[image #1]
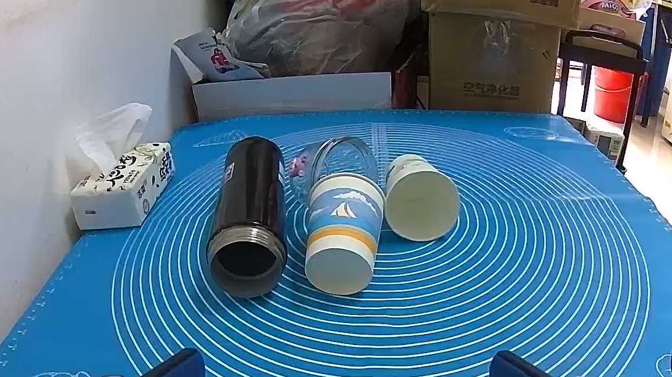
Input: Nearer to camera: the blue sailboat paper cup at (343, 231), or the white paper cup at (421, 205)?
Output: the blue sailboat paper cup
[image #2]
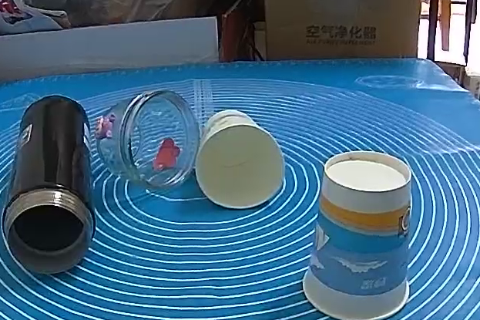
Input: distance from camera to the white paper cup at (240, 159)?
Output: 44.3 cm
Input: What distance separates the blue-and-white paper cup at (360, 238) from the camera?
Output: 31.5 cm
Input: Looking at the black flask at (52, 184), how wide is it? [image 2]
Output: 5.8 cm
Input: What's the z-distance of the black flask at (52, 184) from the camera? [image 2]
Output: 38.8 cm
